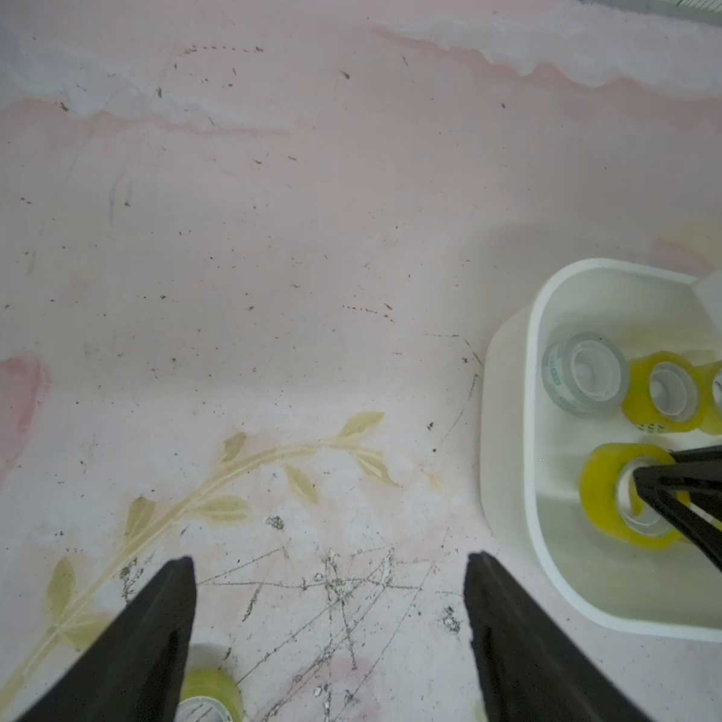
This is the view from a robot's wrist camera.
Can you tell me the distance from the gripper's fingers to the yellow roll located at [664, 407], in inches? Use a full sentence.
The straight-line distance between the gripper tips and the yellow roll located at [664, 407] is 10.7 inches.
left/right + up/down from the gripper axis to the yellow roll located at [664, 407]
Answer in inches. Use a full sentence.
Aligning the claw with the yellow roll located at [664, 407] in the tool frame takes 8.5 inches right and 2.4 inches down.
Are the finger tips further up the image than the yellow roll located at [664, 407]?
No.
